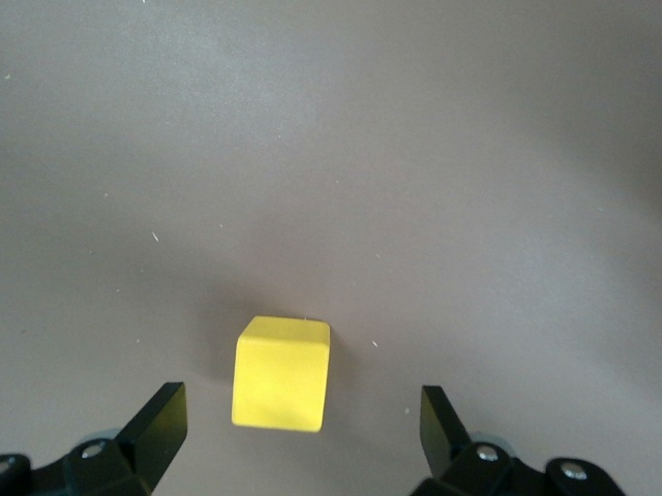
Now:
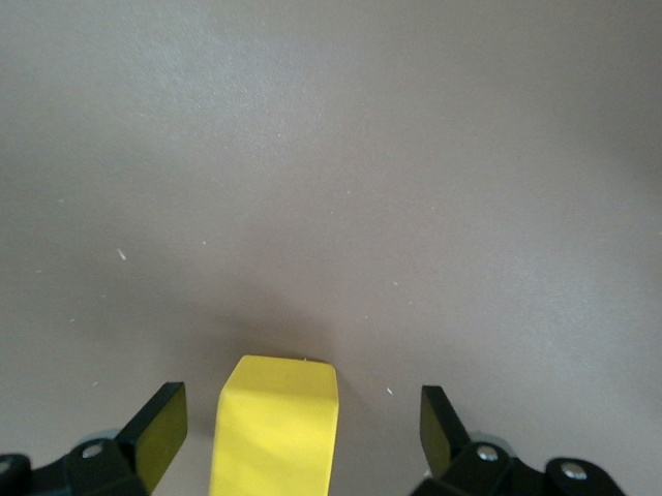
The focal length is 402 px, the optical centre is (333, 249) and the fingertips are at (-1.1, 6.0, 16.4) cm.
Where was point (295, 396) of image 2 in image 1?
[295, 341]
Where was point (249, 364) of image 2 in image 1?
[260, 321]
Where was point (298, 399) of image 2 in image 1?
[297, 343]
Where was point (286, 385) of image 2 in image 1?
[288, 334]
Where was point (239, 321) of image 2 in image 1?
[250, 289]
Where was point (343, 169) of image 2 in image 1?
[333, 163]
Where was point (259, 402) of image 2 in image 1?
[267, 345]
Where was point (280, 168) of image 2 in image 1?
[281, 163]
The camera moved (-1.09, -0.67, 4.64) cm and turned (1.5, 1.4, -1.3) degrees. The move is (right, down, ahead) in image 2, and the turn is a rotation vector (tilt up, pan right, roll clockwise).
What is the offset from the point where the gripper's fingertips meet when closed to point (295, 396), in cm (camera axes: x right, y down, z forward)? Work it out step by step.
Same point in image 1: (295, 341)
Lens distortion: small
Corrected for the turn = (295, 341) rotated by (-1.5, -1.4, 1.3) degrees = (283, 351)
Parallax in y = 351 - 396 = -45 px
Pixels from centre = 351 - 249 = 102 px
Depth = (focal length * move down - pixels from centre * move ahead) / parallax = (402 * (-0.67) - 102 * 4.64) / (-45) = (-269.34 - 473.28) / (-45) = -742.62 / (-45) = 16.5 cm
Right of the camera = (x - centre x) * depth / focal length = (295 - 333) * 16.5 / 402 = -1.6 cm
Down from the camera = (y - centre y) * depth / focal length = (396 - 249) * 16.5 / 402 = 6.0 cm
Offset = (right, down, depth) - fingertips = (-1.6, 6.0, 16.5) - (-1.1, 6.0, 16.4) = (-0.5, 0.0, 0.1) cm
Would the fingertips close on that exact spot? yes
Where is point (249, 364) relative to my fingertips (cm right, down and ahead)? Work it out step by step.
Same point in image 1: (260, 321)
Lens distortion: small
Corrected for the turn = (260, 321) rotated by (-1.5, -1.4, 1.3) degrees = (248, 330)
Parallax in y = 330 - 364 = -34 px
Pixels from centre = 330 - 249 = 81 px
Depth = (focal length * move down - pixels from centre * move ahead) / parallax = (402 * (-0.67) - 81 * 4.64) / (-34) = (-269.34 - 375.84) / (-34) = -645.18 / (-34) = 19.0 cm
Right of the camera = (x - centre x) * depth / focal length = (249 - 333) * 19.0 / 402 = -4.0 cm
Down from the camera = (y - centre y) * depth / focal length = (364 - 249) * 19.0 / 402 = 5.4 cm
Offset = (right, down, depth) - fingertips = (-4.0, 5.4, 19.0) - (-1.1, 6.0, 16.4) = (-2.9, -0.6, 2.6) cm
Would the fingertips close on that exact spot? no
